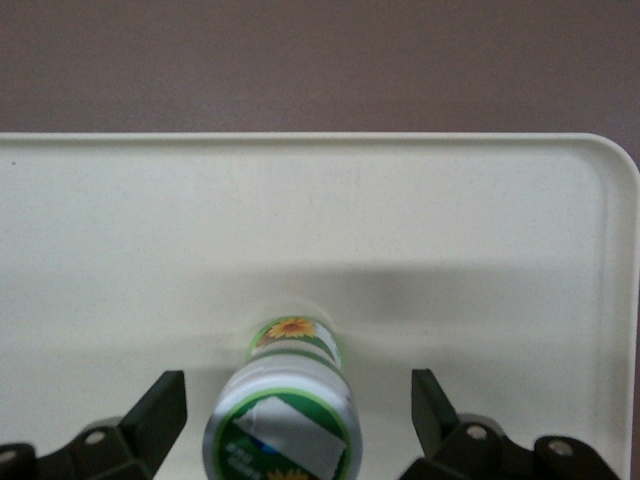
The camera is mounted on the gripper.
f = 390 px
### Which one is more distant from the lens: the green gum near (x=285, y=410) or the cream tray near (x=400, y=230)?
the cream tray

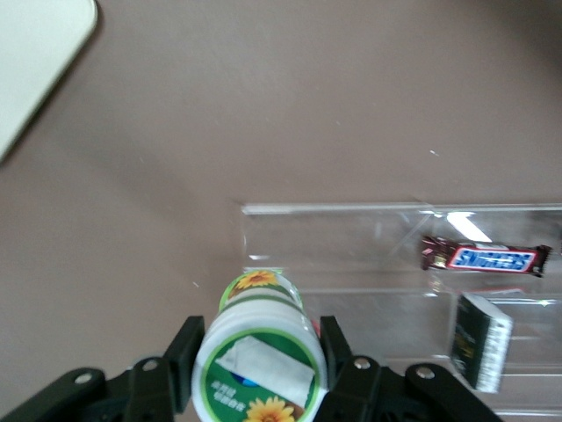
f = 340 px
### Which one is more distant from the lens: the green gum near (x=261, y=356) or the point at (x=89, y=354)?
the point at (x=89, y=354)

